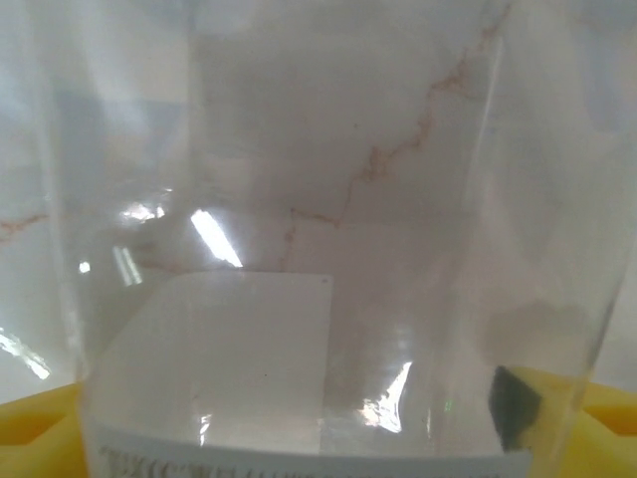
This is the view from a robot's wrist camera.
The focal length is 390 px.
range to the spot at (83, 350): 9.0 cm
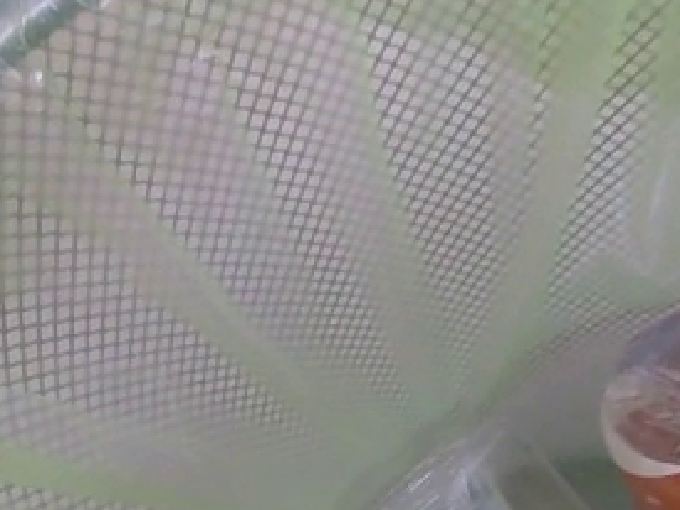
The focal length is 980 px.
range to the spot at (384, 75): 16.5 cm
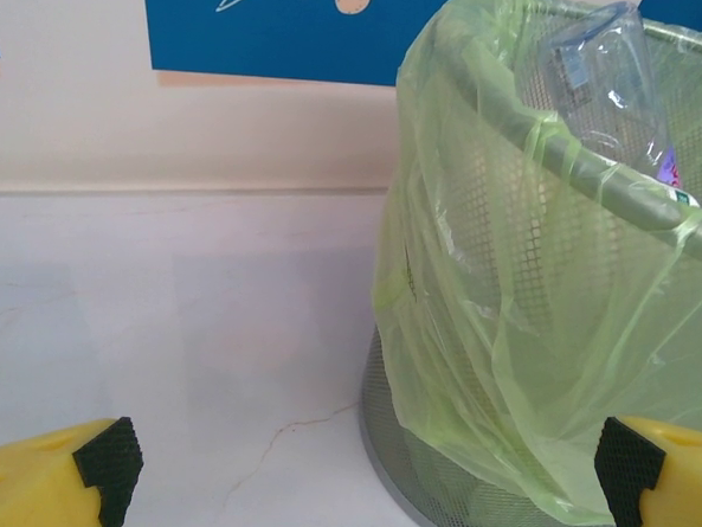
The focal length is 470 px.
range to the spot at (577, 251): 13.4 cm
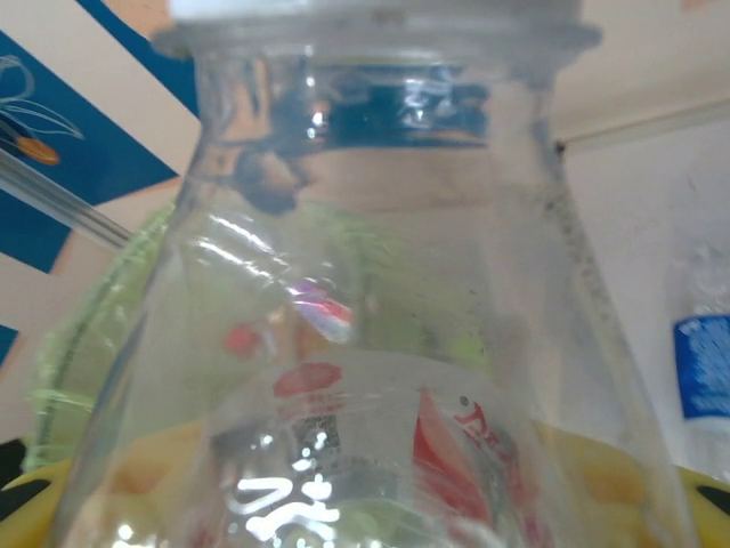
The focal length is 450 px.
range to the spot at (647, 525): 6.0 cm
